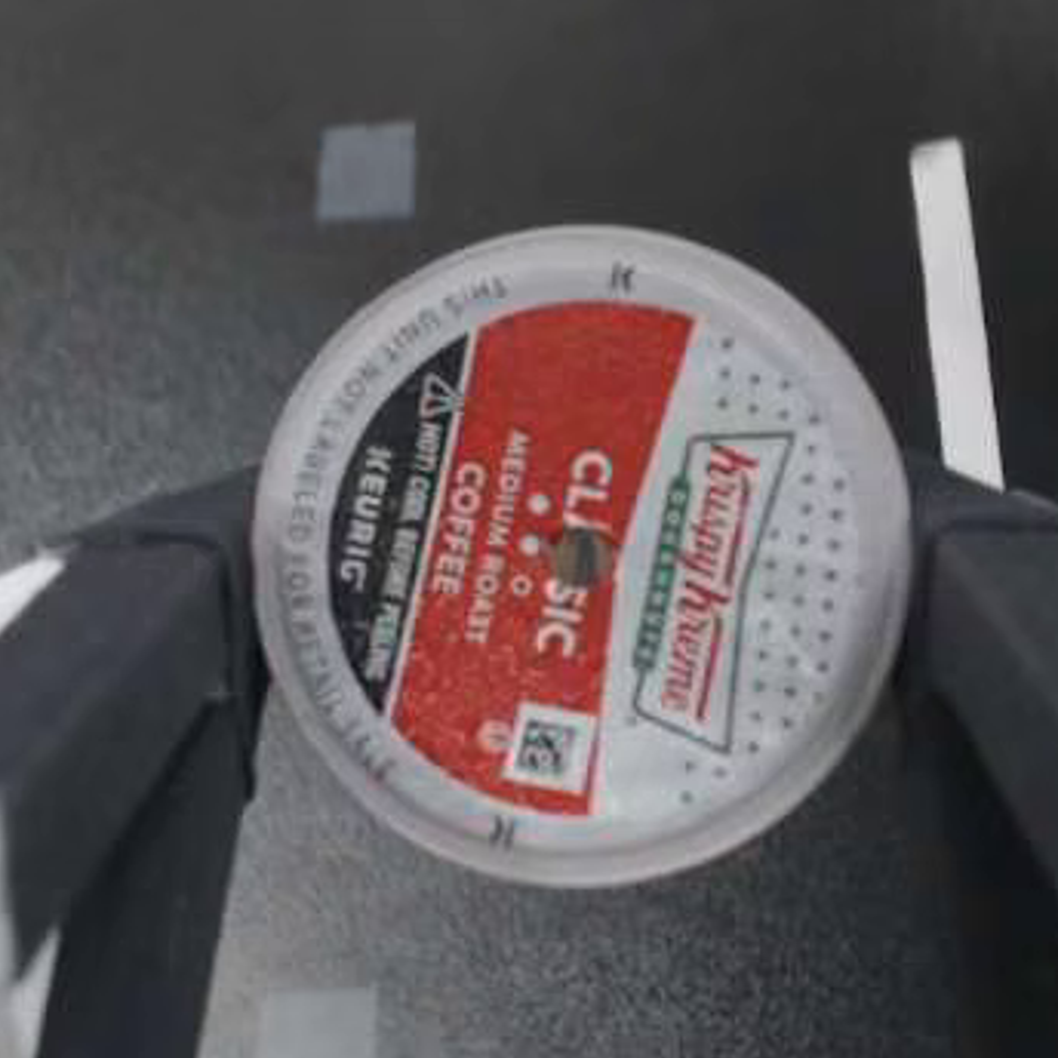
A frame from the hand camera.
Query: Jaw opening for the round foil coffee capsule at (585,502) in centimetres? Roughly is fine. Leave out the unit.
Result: 4
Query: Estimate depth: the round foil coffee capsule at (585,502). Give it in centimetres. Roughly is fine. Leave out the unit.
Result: 11
